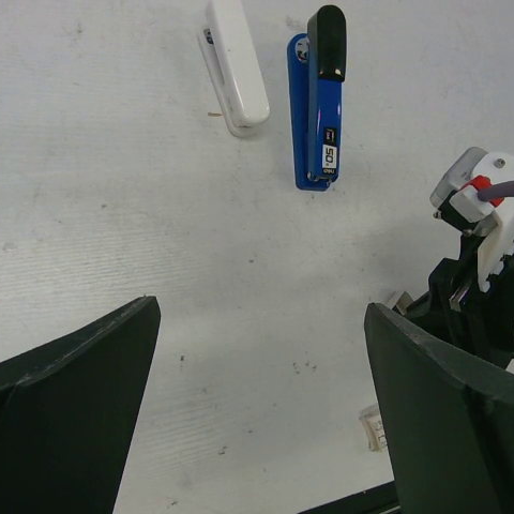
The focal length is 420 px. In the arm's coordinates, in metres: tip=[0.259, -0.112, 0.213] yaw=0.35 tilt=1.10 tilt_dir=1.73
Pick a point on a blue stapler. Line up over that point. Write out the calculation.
Blue stapler: at (317, 50)
Spot straight below the gripper: (182, 324)
Error right in the picture ≈ 0.090 m
Error up in the picture ≈ 0.223 m
Picture right, in the arm's axes = (cos(yaw), sin(yaw)) = (cos(0.35), sin(0.35)) = (0.939, 0.343)
Picture up, in the arm's axes = (-sin(yaw), cos(yaw)) = (-0.343, 0.939)
Move = error right · picture right + error up · picture up = 0.090 · (0.939, 0.343) + 0.223 · (-0.343, 0.939) = (0.008, 0.240) m
New position = tip + move = (0.259, -0.112) + (0.008, 0.240) = (0.267, 0.128) m
Length of the move = √(0.008² + 0.240²) = 0.240 m
Lined up before moving (within 0.02 m)? 0.240 ≥ 0.02, so no
